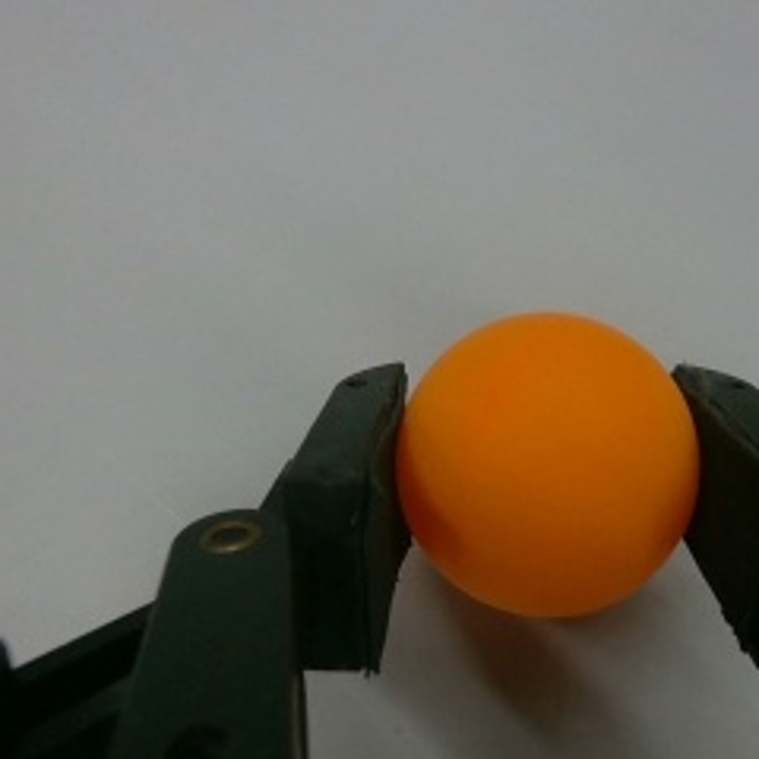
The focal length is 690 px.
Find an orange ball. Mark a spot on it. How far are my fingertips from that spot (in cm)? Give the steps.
Where the fingertips would meet: at (537, 418), depth ≈ 11.2 cm
Orange ball: at (545, 447), depth ≈ 7.1 cm
Ahead = object depth - fingertip depth = 7.1 - 11.2 = -4.1 cm
Right of the fingertips ≈ -0.2 cm
Down from the fingertips ≈ 0.1 cm
Distance = sqrt(ahead^2 + right^2 + down^2) = sqrt((-4.1)^2 + (-0.2)^2 + 0.1^2) = 4.1 cm
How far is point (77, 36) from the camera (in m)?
0.168
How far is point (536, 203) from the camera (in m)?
0.154
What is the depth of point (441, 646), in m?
0.110
